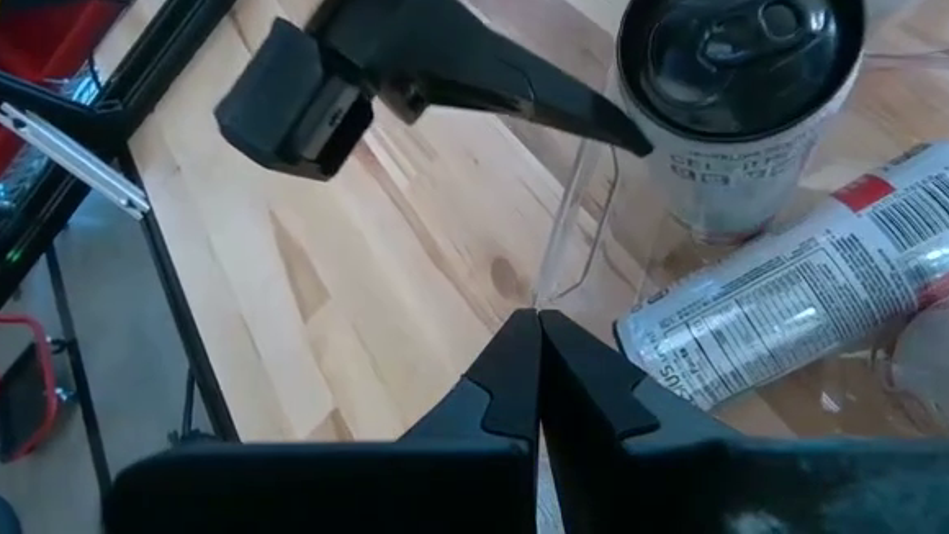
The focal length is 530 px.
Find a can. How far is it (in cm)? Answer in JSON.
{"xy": [899, 241], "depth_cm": 19.6}
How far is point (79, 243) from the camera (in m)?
2.25
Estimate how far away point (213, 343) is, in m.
0.45
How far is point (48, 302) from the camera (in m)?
2.25
